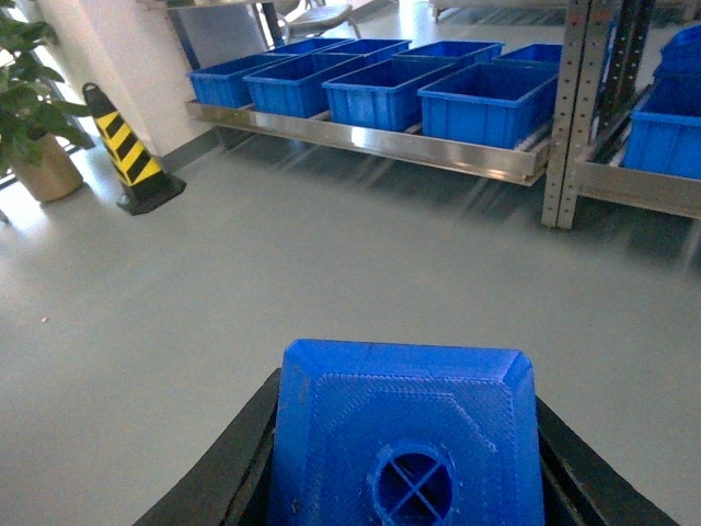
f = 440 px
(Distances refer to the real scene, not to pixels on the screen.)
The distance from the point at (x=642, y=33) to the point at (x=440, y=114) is eighty-seven centimetres.
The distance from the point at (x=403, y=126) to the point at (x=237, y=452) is one hundred seventy-four centimetres.
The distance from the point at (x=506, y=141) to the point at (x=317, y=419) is one hundred forty-eight centimetres.
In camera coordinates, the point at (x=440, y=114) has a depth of one hundred fifty centimetres.
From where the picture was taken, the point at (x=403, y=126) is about one hundred sixty-nine centimetres away.
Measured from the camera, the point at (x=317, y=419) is seven centimetres away.
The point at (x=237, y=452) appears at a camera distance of six centimetres.
